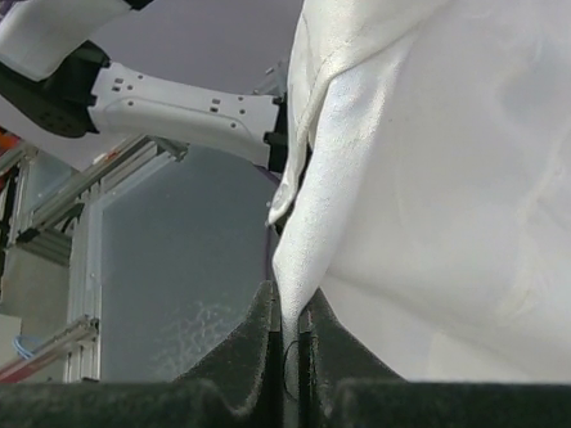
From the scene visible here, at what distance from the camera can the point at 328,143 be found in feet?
0.411

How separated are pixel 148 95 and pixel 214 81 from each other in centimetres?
32.3

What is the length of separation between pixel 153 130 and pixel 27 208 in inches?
29.84

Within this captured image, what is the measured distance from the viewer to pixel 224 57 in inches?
31.79

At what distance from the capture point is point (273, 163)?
1.809 feet

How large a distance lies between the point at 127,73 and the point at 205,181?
307mm

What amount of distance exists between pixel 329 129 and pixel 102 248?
2.851 ft

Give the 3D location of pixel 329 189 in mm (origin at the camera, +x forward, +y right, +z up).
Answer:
(124, 11, 6)

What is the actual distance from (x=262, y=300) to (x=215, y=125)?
0.428 m

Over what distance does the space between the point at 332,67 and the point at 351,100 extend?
1.2cm

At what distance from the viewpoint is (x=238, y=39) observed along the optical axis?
0.788m

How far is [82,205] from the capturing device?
1027 mm

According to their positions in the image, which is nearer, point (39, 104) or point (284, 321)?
point (284, 321)

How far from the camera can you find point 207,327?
677 mm

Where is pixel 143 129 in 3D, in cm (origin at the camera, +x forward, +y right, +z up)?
(54.3, -15.1, 9.0)

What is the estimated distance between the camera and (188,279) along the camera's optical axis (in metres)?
0.744

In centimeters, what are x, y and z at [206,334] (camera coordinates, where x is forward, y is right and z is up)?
(67.2, -10.5, -16.2)

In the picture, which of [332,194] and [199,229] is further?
[199,229]

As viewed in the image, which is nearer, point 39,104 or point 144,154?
point 39,104

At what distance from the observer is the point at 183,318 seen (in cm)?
71.2

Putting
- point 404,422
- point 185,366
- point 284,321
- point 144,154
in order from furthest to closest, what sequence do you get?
point 144,154 > point 185,366 > point 284,321 > point 404,422

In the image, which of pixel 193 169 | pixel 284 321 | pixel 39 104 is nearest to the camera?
pixel 284 321

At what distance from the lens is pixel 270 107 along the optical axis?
1.778ft
